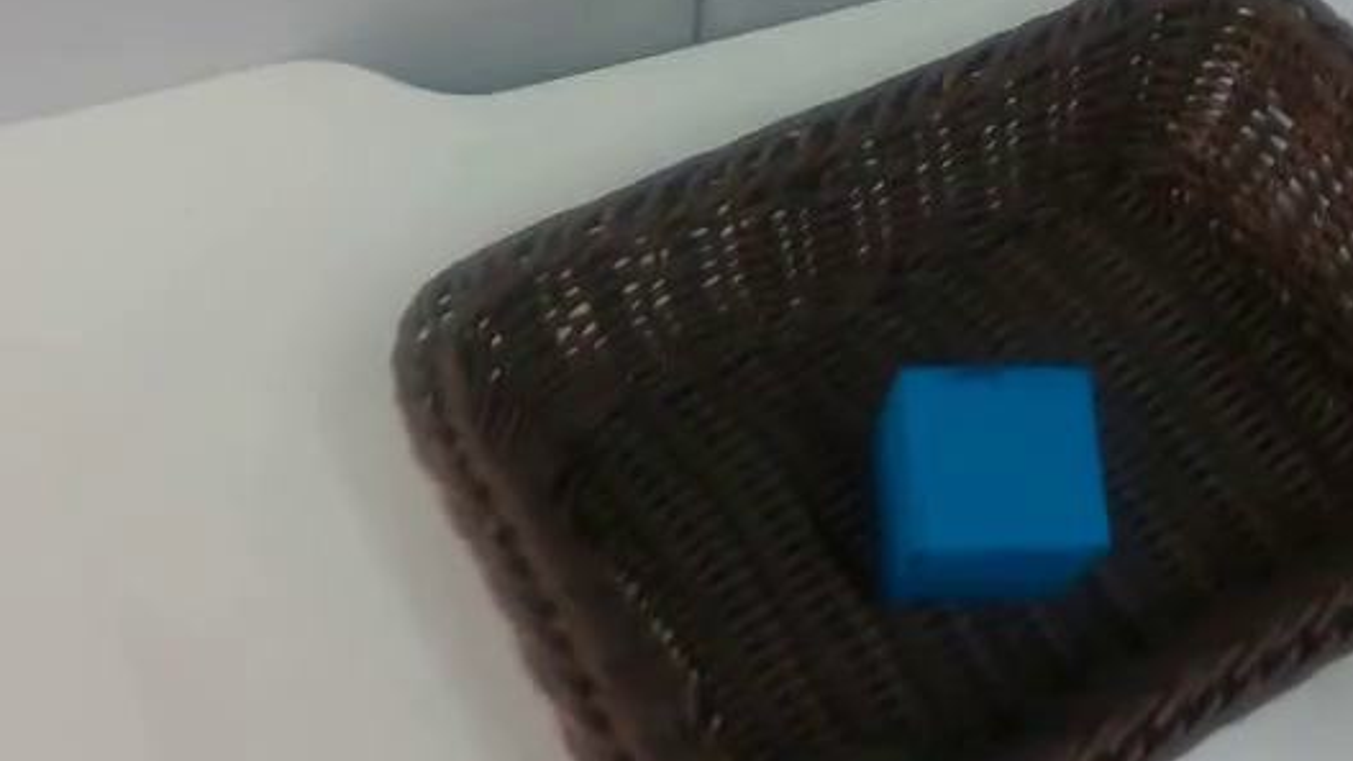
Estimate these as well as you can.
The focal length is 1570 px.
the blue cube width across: 0.06 m.
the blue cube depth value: 0.38 m.
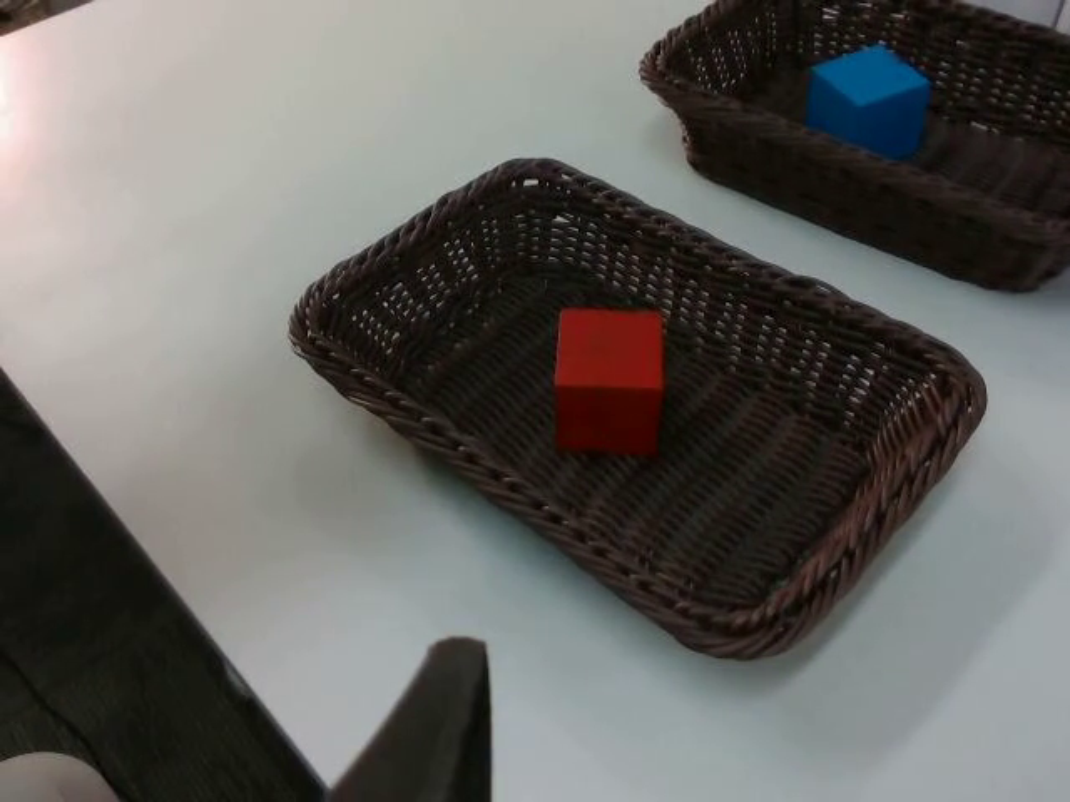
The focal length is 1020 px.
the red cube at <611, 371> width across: 0.05 m.
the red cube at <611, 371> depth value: 0.47 m.
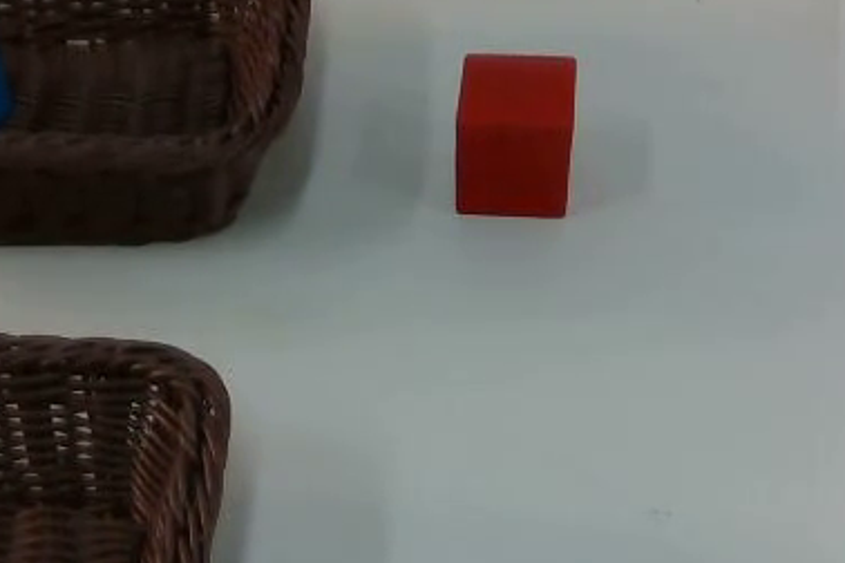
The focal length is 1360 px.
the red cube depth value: 0.57 m.
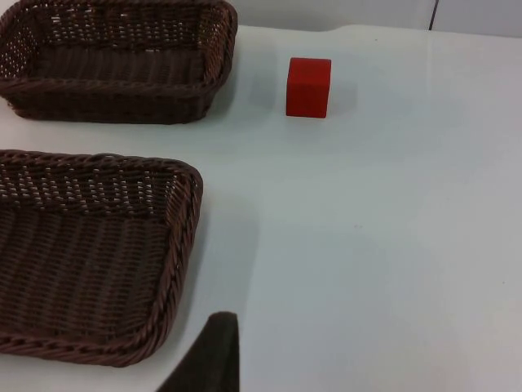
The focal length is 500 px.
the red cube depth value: 0.57 m.
